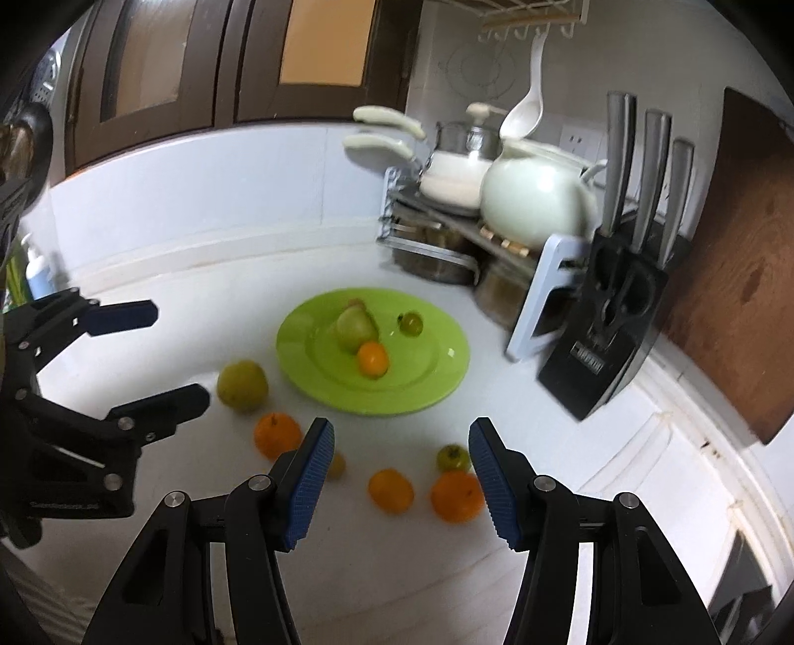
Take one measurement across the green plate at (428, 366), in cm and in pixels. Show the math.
Physical size ≈ 21.5 cm
Edge pixels: (277, 351), (469, 351)
Size in the image = 469 - 277 = 192 px
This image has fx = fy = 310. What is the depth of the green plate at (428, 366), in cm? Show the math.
Depth = focal length × physical size / size in the image = 310 × 21.5 / 192 = 34.7 cm
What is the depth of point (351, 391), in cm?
28.9
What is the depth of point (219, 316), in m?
0.372
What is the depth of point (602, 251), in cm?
22.6
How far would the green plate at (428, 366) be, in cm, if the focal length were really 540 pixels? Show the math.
Depth = focal length × physical size / size in the image = 540 × 21.5 / 192 = 60.5 cm
